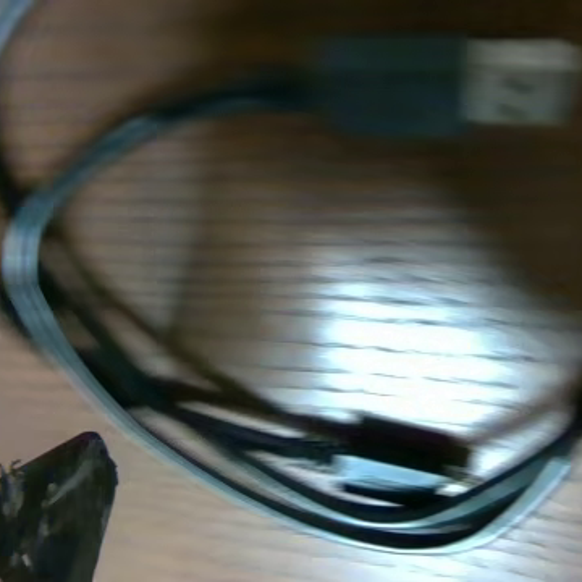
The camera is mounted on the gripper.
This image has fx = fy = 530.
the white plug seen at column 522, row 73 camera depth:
75 millimeters
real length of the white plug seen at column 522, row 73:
16 millimeters
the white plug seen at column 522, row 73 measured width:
11 millimeters
